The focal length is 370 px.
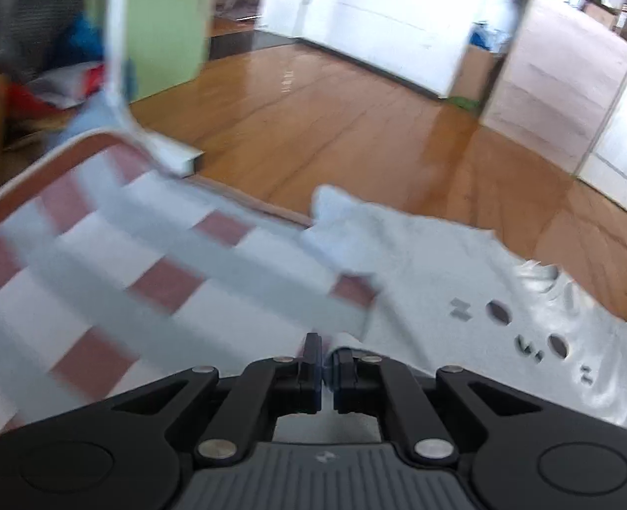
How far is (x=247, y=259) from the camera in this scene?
0.501m

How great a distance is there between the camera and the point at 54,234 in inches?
16.67

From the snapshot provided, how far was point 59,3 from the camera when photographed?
1.149 feet

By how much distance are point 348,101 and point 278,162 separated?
48.4 centimetres

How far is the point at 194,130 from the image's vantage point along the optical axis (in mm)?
741

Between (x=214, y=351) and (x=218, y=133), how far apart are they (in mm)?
520

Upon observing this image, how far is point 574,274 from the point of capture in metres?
0.702

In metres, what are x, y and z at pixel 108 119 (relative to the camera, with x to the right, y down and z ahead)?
(-0.313, -0.208, 0.479)

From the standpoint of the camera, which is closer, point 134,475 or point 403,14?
point 134,475

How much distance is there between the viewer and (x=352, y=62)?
1453mm

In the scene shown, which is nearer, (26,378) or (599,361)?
(26,378)

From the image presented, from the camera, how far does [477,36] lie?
44.87 inches

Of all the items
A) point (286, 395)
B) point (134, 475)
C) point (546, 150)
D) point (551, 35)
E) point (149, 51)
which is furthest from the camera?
point (546, 150)

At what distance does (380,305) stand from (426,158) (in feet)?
1.770

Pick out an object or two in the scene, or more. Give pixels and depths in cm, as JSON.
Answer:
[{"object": "checked mat", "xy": [97, 296], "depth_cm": 39.6}, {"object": "pale blue T-shirt", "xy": [442, 266], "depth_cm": 55.9}, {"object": "wooden floor", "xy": [344, 138], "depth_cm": 85.7}]

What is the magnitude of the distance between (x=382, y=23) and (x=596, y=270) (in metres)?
1.215

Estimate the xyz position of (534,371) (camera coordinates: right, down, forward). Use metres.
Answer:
(0.312, 0.164, 0.441)

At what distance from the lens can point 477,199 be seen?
81.1cm
